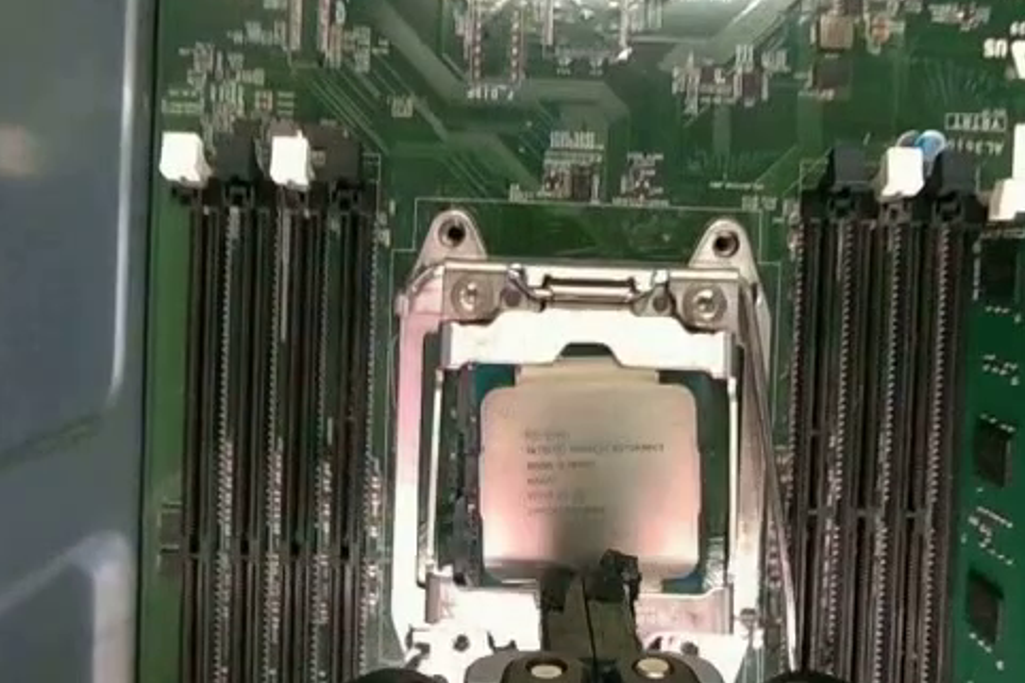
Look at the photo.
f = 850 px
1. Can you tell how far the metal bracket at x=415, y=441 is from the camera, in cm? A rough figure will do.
approx. 17 centimetres
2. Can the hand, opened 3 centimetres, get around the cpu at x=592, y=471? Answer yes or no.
no
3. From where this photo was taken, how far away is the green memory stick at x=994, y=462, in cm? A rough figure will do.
approx. 16 centimetres
